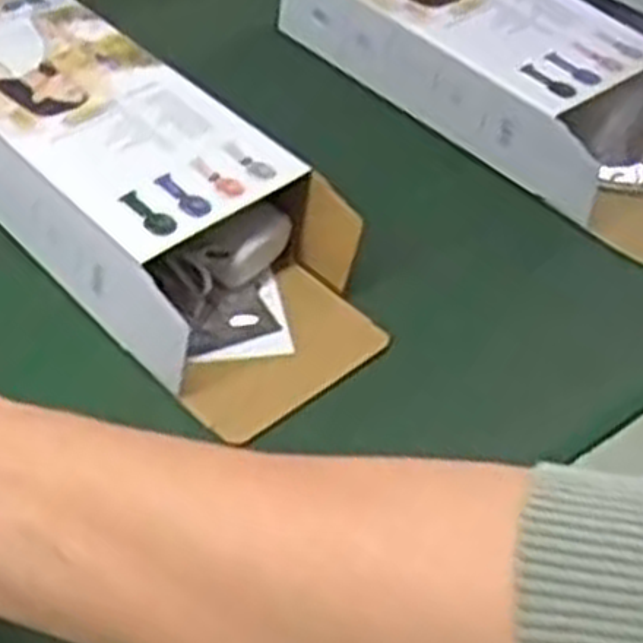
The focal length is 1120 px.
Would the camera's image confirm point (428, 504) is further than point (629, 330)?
No

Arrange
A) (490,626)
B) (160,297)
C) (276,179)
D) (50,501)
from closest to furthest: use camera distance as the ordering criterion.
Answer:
(490,626) → (50,501) → (160,297) → (276,179)

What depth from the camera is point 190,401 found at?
0.46 m

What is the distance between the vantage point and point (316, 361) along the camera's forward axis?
0.48 metres

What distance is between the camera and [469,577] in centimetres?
26.7

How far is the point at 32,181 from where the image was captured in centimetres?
46.7

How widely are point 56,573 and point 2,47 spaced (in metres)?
0.31

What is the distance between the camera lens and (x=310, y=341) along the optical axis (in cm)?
48.9

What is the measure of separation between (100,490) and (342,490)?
0.06 metres

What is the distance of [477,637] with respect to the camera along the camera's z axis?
0.27 metres

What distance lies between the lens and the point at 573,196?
557 mm

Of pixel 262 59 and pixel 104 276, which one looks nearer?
pixel 104 276

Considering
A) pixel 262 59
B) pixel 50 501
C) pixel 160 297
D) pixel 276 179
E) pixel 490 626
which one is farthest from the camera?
pixel 262 59

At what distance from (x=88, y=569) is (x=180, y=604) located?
2.6 cm

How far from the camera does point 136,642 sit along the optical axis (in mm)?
289

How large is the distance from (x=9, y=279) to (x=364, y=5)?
9.55 inches

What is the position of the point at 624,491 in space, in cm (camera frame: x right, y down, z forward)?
(7.1, 4.0, 28.5)

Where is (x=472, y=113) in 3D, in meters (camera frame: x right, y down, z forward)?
(0.074, -0.104, 0.569)

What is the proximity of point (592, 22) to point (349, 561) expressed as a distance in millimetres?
407

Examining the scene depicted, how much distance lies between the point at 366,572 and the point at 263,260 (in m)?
0.23

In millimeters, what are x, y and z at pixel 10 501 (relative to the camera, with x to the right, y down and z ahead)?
(-83, 49, 295)

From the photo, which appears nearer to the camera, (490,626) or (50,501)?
(490,626)

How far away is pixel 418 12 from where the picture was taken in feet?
1.92
